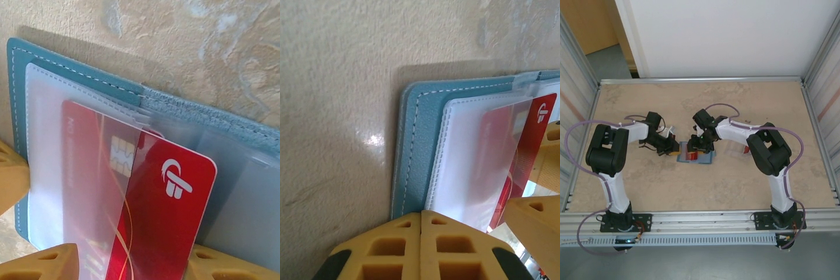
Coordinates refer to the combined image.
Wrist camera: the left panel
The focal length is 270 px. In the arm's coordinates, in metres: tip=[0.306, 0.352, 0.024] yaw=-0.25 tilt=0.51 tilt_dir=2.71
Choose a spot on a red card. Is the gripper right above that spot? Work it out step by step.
Red card: pixel (161, 221)
Where the gripper would land: (127, 255)
Offset right in the image ≈ 0.014 m
Offset up in the image ≈ 0.022 m
Image right, in the arm's axes = (cos(yaw), sin(yaw)) = (cos(-0.25), sin(-0.25)) = (0.969, -0.247)
Image up, in the arm's axes = (-sin(yaw), cos(yaw)) = (0.247, 0.969)
Move = offset right * image right + offset up * image up = 0.014 * (0.969, -0.247) + 0.022 * (0.247, 0.969) = (0.019, 0.018) m
Target = tip + move = (0.306, 0.352) + (0.019, 0.018) = (0.325, 0.370) m
Distance to move = sqrt(0.019^2 + 0.018^2) = 0.026 m
Lined up (within 0.02 m)? 0.026 >= 0.02, so no
